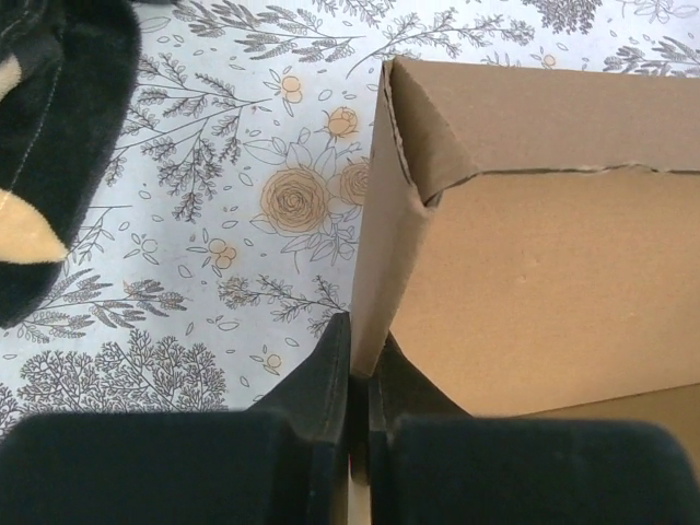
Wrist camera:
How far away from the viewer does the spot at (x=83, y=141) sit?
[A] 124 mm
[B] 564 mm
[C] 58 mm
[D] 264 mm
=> [D] 264 mm
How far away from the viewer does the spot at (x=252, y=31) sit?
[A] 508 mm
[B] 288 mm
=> [B] 288 mm
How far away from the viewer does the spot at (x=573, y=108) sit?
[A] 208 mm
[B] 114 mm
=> [B] 114 mm
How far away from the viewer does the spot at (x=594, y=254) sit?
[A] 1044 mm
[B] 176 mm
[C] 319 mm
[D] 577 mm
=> [B] 176 mm
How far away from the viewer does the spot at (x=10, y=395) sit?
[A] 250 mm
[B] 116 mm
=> [A] 250 mm
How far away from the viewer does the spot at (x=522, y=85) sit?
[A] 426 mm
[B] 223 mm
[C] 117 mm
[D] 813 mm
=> [C] 117 mm
